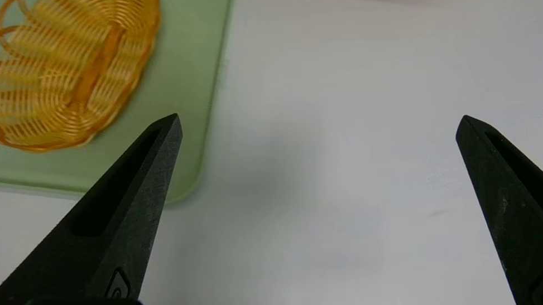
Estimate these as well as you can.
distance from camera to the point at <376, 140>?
320 millimetres
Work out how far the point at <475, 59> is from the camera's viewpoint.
342 millimetres
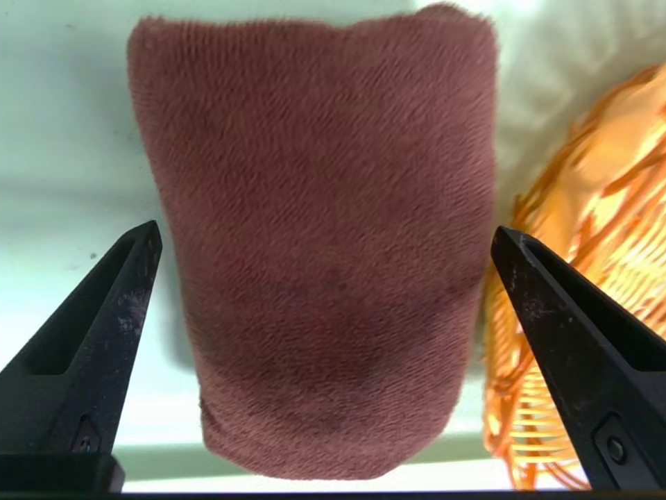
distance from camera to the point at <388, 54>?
83 millimetres
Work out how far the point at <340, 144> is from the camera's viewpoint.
86 millimetres
